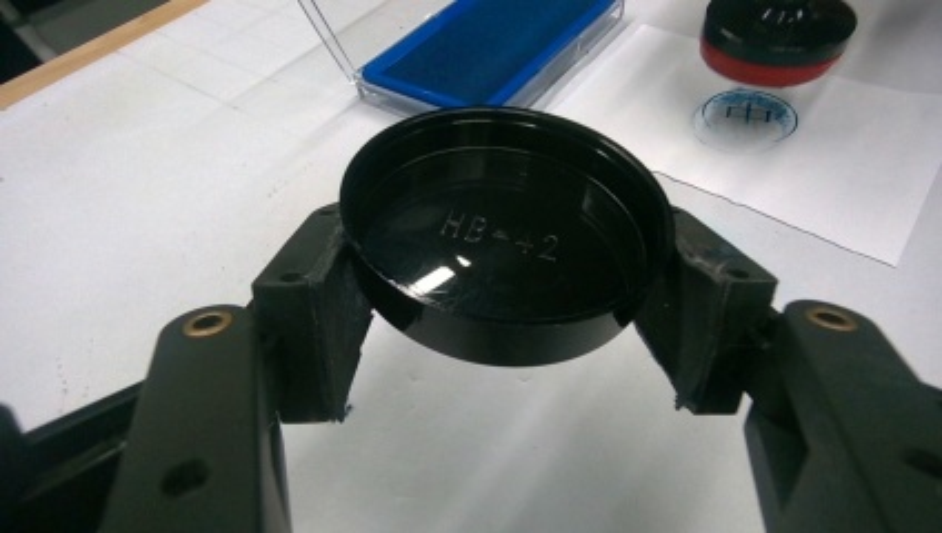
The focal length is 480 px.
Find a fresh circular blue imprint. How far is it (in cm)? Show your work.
Pixel: (747, 114)
Opposite edges: (696, 121), (796, 114)
Size in pixels = √((796 - 696)² + (121 - 114)²) = 100 px
Actual size ≈ 4.3 cm
Depth = focal length × actual size / size in pixels = 480 × 4.3 / 100 = 20.6 cm
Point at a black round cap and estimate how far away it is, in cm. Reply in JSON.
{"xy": [505, 260], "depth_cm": 10.5}
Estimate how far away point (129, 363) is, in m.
0.177
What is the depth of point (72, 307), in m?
0.198
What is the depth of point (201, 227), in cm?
21.8
